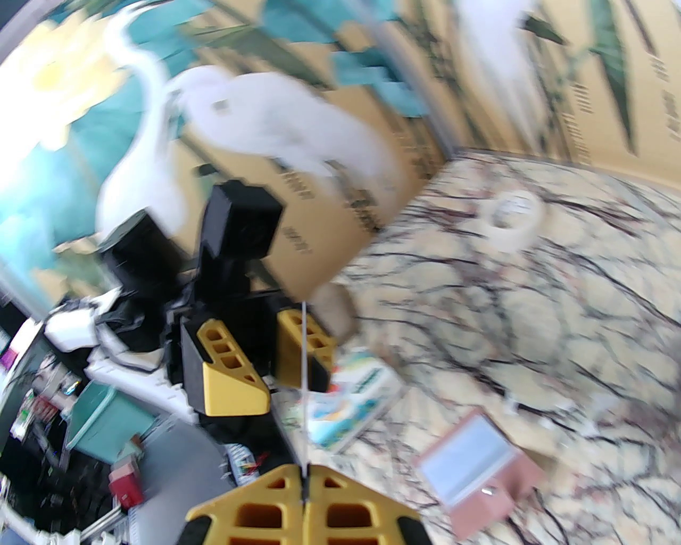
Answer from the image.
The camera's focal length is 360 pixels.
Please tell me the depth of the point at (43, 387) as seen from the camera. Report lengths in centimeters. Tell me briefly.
The camera sees the point at (43, 387) at a depth of 67.0 centimeters.
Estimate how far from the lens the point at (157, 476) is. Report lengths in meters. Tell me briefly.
Measured from the camera, the point at (157, 476) is 0.674 meters away.
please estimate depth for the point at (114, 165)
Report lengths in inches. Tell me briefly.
The range from the camera to the point at (114, 165) is 24.1 inches.
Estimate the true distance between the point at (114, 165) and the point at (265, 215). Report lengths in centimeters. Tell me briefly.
The distance of the point at (114, 165) from the point at (265, 215) is about 56.2 centimeters.
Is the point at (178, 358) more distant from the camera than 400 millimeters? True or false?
false
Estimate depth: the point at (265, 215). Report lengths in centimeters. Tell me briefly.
From the viewpoint of this photo, the point at (265, 215) is 22.2 centimeters away.
